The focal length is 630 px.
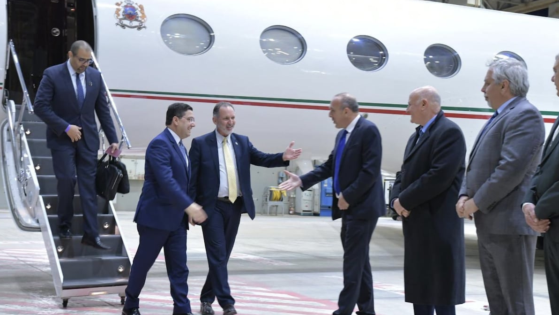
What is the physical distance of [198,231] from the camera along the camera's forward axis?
14633 mm

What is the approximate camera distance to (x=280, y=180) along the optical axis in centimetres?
2452

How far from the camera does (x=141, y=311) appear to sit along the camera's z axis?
221 inches

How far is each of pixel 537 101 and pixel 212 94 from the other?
17.0ft

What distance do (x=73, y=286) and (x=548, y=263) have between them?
12.8 feet

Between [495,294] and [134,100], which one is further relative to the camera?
[134,100]

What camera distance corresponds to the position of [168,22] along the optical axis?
7710 mm

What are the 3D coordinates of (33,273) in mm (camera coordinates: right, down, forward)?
(-3001, 1412, 7660)

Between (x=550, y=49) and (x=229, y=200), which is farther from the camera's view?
(x=550, y=49)

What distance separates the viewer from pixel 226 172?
5560mm

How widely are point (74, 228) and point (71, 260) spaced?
396 millimetres

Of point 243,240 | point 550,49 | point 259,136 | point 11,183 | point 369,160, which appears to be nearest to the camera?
point 369,160

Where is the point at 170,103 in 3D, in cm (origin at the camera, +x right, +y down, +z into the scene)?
(-133, -66, 765)

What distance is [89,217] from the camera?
5694 millimetres

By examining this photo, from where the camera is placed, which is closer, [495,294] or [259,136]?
[495,294]

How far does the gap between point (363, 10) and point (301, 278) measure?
3.85 m

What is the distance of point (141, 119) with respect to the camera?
7.77 metres

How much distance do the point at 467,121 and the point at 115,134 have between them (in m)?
5.51

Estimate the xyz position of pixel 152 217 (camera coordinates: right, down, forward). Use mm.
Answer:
(-986, 462, 4871)

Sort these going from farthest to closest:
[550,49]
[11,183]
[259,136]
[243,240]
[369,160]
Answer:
[243,240] > [550,49] > [259,136] > [11,183] > [369,160]

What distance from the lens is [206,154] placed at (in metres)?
5.54

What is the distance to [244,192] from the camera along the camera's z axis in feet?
18.3

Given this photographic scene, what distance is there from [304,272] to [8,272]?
3.71 meters
